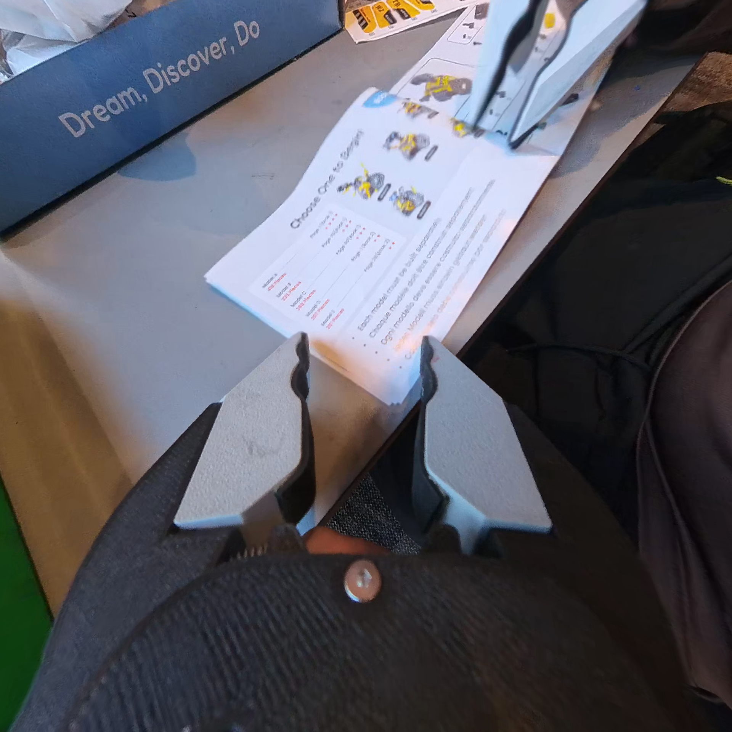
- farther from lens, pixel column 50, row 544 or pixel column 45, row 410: pixel column 45, row 410
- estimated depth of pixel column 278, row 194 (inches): 7.8
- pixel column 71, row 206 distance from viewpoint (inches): 8.1
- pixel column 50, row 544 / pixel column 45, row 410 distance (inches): 2.5
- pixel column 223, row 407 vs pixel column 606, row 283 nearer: pixel column 223, row 407
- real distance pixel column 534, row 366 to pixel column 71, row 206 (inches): 14.4
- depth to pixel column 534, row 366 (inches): 10.5
